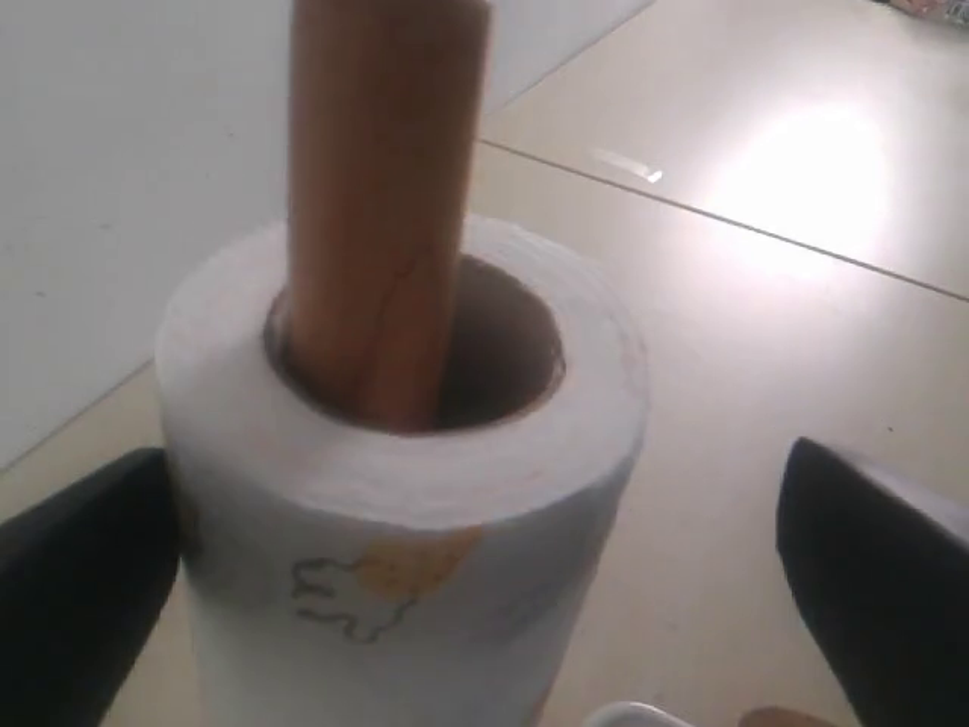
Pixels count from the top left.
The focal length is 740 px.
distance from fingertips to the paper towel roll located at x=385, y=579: 1.4 inches
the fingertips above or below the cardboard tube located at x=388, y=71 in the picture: below
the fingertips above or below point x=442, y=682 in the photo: above
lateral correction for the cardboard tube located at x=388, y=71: left
